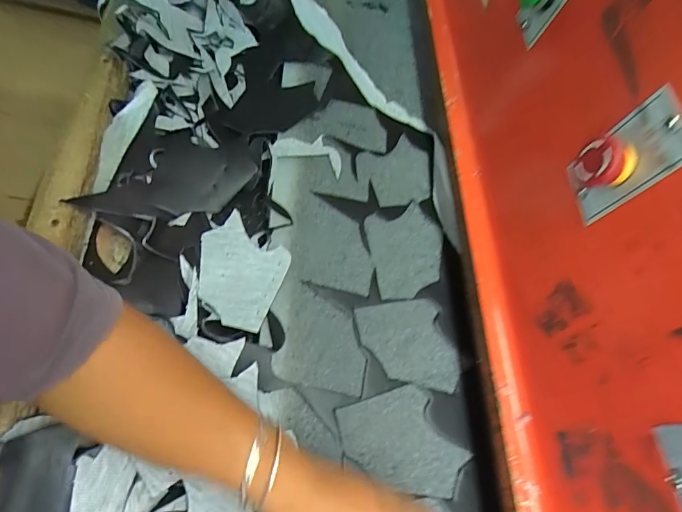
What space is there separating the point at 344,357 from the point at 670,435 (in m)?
0.27

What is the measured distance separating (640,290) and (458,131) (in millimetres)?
298

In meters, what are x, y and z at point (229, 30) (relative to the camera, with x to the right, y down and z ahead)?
(-0.159, -0.319, 0.567)

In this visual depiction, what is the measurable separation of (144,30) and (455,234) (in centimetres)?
44.9

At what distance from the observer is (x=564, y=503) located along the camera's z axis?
0.32m

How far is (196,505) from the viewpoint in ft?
1.13

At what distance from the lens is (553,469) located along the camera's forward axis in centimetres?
33.5

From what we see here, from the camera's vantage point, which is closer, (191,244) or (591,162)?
(591,162)

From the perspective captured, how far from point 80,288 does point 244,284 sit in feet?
0.56

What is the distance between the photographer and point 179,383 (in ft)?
0.98

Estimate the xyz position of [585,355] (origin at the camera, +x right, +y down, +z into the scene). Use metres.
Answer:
(0.193, 0.079, 0.315)

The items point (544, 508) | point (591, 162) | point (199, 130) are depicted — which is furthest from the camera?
point (199, 130)

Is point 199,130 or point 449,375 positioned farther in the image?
point 199,130

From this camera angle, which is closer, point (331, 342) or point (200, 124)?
point (331, 342)

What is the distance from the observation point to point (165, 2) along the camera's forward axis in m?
0.49

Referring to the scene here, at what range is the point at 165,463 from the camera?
0.29 m

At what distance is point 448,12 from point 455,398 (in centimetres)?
56.4

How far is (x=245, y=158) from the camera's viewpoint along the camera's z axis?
0.49 metres

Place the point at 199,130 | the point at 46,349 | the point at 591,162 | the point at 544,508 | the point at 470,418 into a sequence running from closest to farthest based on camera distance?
1. the point at 46,349
2. the point at 591,162
3. the point at 544,508
4. the point at 470,418
5. the point at 199,130

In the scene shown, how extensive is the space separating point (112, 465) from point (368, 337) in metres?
0.26

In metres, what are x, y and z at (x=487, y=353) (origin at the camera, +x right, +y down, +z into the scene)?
(0.147, 0.098, 0.399)

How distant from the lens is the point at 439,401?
43.3 centimetres

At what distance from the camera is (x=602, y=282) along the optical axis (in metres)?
0.31
